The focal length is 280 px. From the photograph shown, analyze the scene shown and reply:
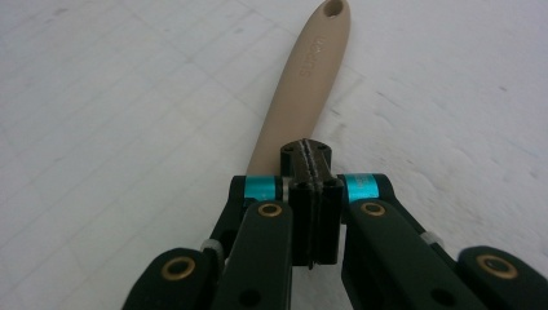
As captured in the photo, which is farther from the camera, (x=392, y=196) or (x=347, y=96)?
(x=347, y=96)

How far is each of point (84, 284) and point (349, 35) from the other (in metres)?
0.16

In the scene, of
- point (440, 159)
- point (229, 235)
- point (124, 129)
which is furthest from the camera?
point (124, 129)

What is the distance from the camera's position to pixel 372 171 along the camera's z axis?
113 mm

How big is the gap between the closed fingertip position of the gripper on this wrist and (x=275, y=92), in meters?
0.04

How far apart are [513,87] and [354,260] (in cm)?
11.6

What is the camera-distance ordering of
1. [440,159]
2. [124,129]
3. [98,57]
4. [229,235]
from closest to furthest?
[229,235], [440,159], [124,129], [98,57]

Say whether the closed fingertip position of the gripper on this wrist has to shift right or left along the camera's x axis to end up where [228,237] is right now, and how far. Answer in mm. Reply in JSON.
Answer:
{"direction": "left", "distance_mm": 20}

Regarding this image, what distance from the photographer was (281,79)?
129 mm

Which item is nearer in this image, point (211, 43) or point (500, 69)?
point (500, 69)

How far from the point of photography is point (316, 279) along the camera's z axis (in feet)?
0.32

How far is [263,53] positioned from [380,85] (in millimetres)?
61

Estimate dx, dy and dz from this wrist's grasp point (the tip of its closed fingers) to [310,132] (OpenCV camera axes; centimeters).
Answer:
(0.6, -1.6, 0.3)

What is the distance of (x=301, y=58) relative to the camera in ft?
0.41

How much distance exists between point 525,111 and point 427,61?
45 mm

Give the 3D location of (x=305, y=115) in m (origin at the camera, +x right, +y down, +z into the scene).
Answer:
(0.012, -0.015, 0.107)

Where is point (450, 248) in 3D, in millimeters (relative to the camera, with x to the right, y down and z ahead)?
(61, 33, 97)

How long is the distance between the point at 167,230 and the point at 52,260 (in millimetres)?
48

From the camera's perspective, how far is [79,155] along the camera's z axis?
13.2 cm

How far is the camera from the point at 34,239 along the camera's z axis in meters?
0.12

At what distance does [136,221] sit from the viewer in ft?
0.38

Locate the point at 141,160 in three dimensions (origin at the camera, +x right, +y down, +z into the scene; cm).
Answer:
(-6.0, 0.3, 12.7)

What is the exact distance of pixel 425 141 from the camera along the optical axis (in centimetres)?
11.5

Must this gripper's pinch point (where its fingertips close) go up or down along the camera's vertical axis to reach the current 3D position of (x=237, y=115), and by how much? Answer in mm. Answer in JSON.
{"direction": "up", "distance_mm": 25}

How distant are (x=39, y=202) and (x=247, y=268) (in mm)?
124

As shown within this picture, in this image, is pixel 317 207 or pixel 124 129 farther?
pixel 124 129

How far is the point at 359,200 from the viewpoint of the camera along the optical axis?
0.07 meters
